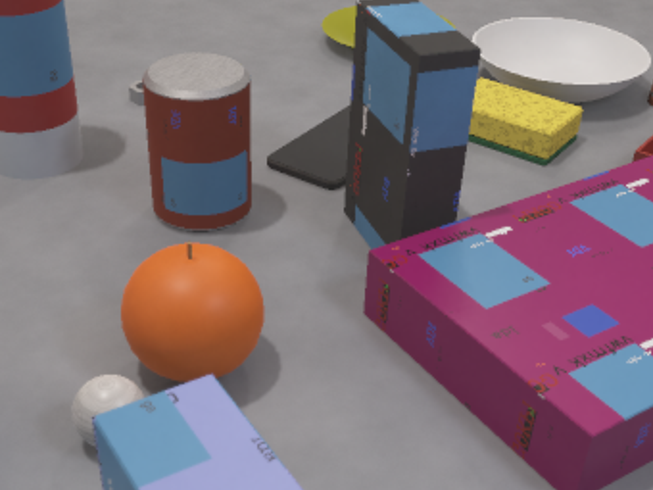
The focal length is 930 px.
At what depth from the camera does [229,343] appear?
0.512 meters

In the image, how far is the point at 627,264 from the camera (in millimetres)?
581

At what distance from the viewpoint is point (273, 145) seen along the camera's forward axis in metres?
0.805

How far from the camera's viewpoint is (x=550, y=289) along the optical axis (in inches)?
21.84

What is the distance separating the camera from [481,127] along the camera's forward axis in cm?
81.1

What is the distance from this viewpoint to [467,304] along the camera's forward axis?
21.20 inches

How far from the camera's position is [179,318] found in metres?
0.501

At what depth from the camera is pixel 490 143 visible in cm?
81.2

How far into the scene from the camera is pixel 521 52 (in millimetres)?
970
